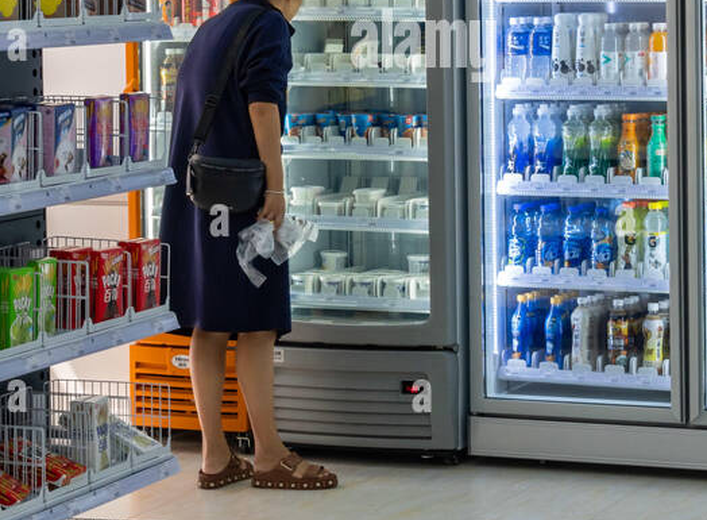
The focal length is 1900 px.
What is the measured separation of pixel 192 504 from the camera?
633cm

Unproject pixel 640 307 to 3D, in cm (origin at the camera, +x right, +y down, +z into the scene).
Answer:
(105, 17, 697)

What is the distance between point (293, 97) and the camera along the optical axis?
7.27 m

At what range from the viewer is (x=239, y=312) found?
634 centimetres

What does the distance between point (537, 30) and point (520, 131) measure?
0.40 metres

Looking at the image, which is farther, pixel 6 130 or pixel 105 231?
pixel 105 231

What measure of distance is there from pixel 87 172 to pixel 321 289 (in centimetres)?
294

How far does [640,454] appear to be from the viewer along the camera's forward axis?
21.8 ft

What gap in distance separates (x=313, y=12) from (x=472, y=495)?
184cm

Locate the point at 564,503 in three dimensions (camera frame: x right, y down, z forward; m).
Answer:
(0.70, 0.80, 6.30)

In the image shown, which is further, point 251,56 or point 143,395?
point 143,395

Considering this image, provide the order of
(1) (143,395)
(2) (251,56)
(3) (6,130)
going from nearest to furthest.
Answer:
(3) (6,130) < (2) (251,56) < (1) (143,395)

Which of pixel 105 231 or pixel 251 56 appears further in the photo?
pixel 105 231

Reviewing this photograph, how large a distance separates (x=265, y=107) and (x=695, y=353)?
1.72 metres

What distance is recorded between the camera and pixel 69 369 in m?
8.30

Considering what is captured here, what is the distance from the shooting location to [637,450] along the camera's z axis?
666 centimetres

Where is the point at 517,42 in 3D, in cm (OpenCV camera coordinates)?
(59, -79, 682)

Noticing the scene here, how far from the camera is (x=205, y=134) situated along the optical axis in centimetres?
621

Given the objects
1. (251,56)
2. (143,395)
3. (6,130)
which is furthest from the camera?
(143,395)

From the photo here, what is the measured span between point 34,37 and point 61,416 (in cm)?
90

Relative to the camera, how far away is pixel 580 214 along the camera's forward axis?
691 centimetres

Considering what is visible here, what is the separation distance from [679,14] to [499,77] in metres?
0.75

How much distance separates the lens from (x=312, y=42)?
718 centimetres
